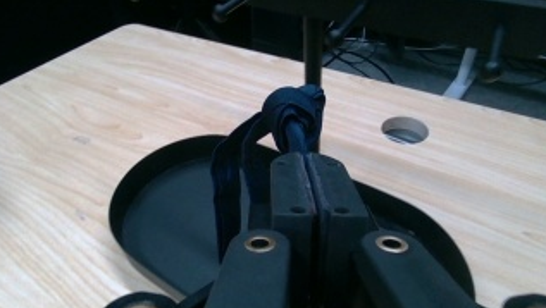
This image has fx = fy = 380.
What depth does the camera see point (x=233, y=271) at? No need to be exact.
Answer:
0.06 metres
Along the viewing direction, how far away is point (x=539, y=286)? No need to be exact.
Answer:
0.26 metres
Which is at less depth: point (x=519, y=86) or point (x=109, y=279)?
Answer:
point (x=109, y=279)
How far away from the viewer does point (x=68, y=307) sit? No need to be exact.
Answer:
0.28 metres
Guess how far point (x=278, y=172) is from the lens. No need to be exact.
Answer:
0.10 metres
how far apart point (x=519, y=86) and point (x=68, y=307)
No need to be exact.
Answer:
1.75 metres
